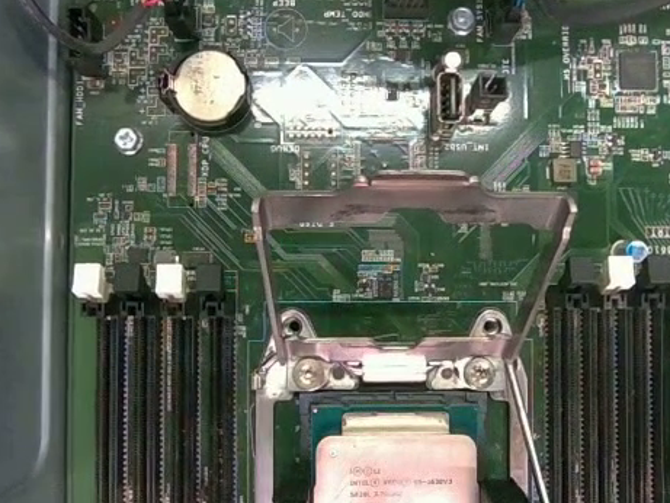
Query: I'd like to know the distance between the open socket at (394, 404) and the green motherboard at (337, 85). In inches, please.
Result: 3.6 in
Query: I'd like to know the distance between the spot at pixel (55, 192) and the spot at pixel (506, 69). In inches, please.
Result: 5.2 in
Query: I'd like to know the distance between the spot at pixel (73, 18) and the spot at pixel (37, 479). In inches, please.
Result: 4.9 in
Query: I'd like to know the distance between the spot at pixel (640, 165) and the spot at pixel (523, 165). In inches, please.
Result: 1.4 in
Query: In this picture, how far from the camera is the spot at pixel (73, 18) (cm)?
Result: 16.3 cm
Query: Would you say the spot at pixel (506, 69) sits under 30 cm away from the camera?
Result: yes
